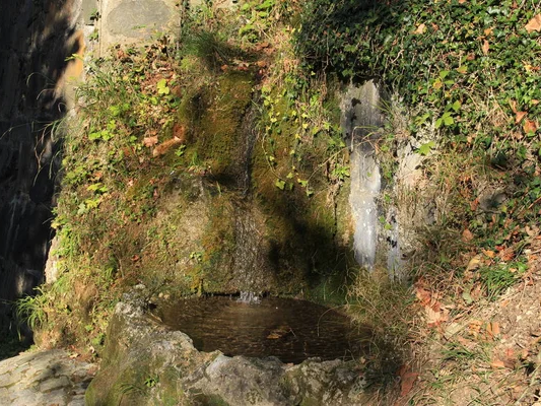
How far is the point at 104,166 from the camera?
731 cm

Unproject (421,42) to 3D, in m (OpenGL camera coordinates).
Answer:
(1.13, 1.20, -5.50)

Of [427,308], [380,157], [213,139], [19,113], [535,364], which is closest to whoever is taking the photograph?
[535,364]

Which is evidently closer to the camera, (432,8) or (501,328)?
(501,328)

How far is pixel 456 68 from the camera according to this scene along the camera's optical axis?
5.38m

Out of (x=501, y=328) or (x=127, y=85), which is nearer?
(x=501, y=328)

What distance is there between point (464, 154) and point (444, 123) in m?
0.28

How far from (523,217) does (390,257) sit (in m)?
1.22

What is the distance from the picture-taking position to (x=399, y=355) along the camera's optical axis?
4593 mm

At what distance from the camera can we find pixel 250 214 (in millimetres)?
6758

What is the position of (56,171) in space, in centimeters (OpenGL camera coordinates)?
(-229, 34, -794)

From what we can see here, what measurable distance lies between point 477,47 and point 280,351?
258cm

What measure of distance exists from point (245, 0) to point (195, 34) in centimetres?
65

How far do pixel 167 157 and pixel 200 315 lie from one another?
1738 mm

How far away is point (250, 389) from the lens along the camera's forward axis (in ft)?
14.5

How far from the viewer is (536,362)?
4.10 metres

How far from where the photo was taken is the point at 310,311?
6.16m

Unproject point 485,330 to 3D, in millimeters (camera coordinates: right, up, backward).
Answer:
(1322, -783, -4523)

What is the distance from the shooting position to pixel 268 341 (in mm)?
5411

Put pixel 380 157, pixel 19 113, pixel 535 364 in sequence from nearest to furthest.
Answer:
pixel 535 364, pixel 380 157, pixel 19 113

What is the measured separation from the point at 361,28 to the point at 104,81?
9.54ft

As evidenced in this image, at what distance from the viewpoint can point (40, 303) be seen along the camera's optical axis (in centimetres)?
720

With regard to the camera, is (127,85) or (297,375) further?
(127,85)
